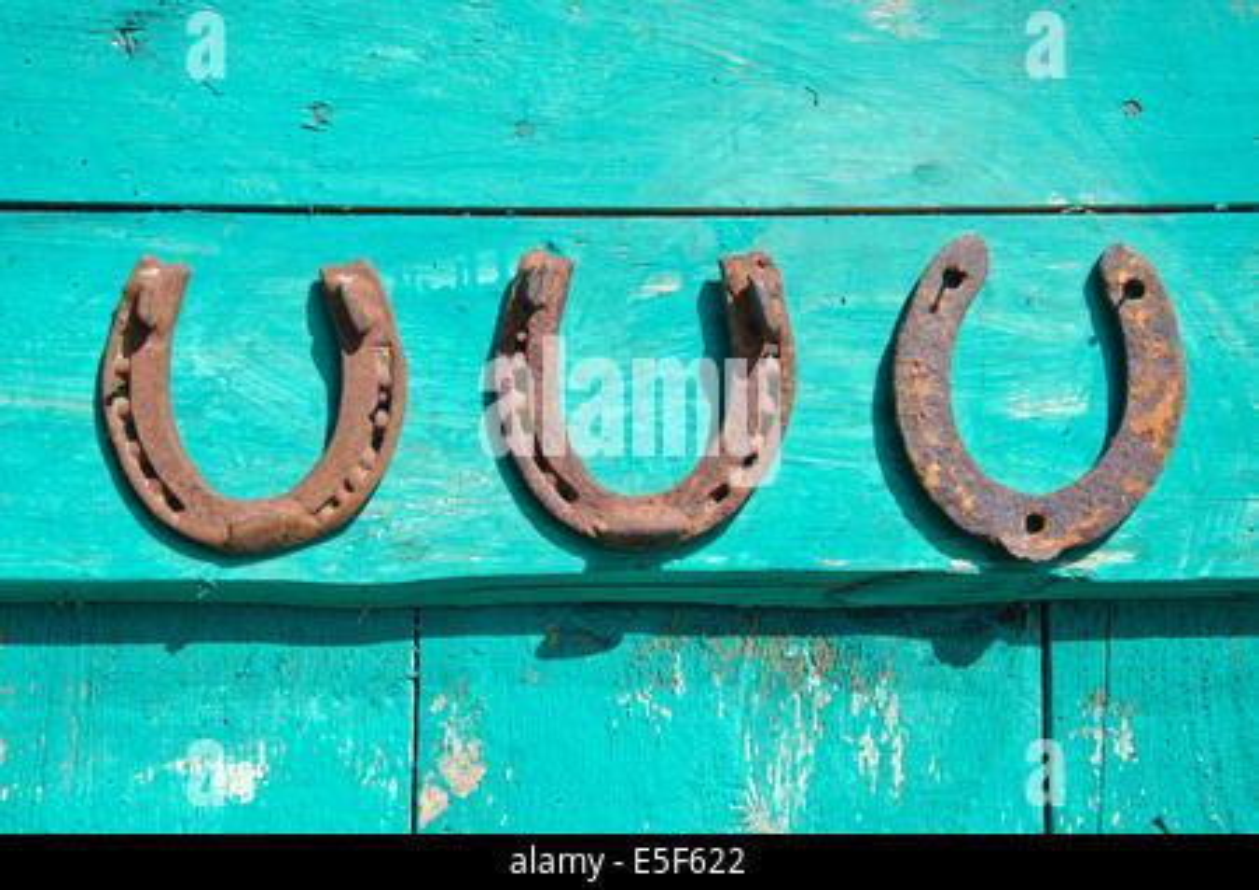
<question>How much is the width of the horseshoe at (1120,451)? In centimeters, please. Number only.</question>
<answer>12.3</answer>
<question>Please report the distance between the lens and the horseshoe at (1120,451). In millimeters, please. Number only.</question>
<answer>693</answer>
